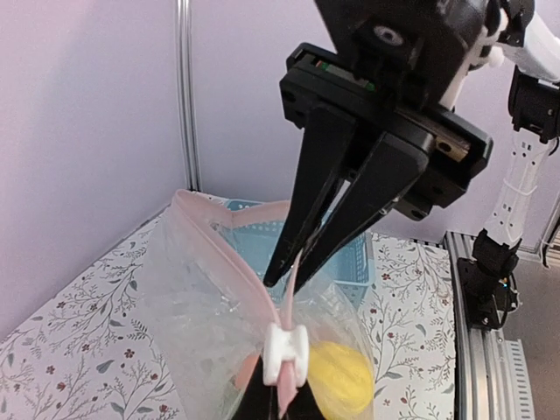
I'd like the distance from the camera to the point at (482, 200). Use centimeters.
about 62.2 centimeters
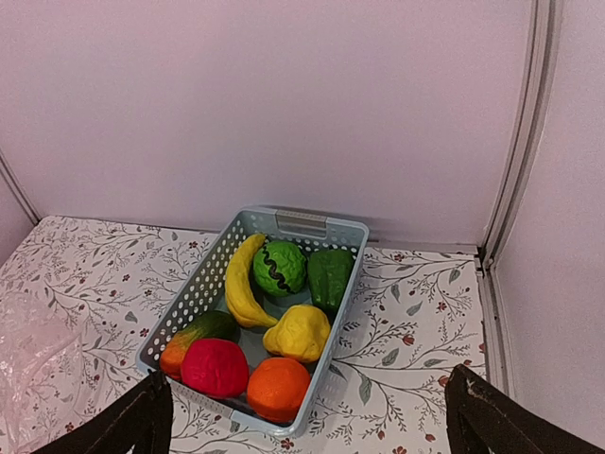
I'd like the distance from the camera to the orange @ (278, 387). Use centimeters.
about 29.8 centimeters
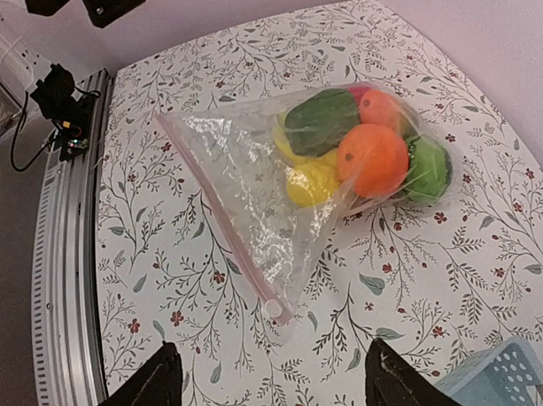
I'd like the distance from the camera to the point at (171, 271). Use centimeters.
about 36.6 centimeters
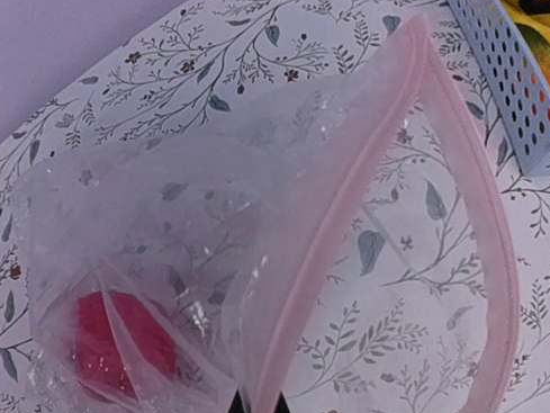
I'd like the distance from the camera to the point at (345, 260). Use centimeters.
about 26.3 centimeters
